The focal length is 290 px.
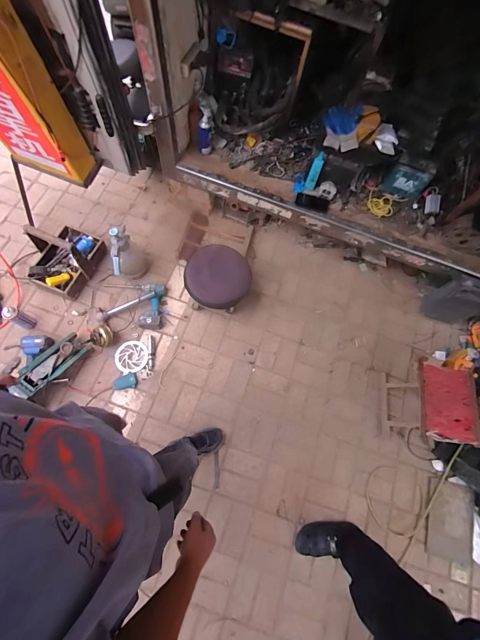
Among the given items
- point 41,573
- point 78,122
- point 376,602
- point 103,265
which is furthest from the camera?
point 103,265

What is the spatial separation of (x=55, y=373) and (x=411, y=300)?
1.838m

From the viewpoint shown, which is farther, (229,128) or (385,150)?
(229,128)

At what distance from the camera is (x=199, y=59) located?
117.8 centimetres

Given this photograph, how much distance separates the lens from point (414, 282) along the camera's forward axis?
165.4 centimetres

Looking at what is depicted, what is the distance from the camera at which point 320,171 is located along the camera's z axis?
134.4 cm

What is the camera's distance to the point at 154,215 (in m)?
1.684

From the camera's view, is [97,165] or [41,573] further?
[97,165]

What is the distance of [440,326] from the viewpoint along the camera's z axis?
155.2 cm

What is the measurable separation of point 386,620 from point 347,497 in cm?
55.6

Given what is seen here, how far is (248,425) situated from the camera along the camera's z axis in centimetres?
133.6

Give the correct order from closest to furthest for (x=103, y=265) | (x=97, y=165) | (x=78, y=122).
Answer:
(x=78, y=122) < (x=97, y=165) < (x=103, y=265)

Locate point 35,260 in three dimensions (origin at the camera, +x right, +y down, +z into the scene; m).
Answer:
(-1.051, -0.303, 1.466)

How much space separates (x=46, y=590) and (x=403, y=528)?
4.953 feet

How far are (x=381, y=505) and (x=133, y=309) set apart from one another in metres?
1.469

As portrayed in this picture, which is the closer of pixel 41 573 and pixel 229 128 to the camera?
pixel 41 573

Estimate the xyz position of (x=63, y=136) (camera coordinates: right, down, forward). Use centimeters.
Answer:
(-64.3, -66.9, 104.2)

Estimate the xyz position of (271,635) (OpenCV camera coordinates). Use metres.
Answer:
(0.116, 1.171, 1.062)

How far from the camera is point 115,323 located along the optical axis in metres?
1.425

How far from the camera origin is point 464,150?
143.5 cm

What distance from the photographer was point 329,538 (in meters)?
1.144

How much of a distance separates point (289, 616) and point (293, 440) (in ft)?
2.039

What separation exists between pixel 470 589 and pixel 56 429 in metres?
1.705
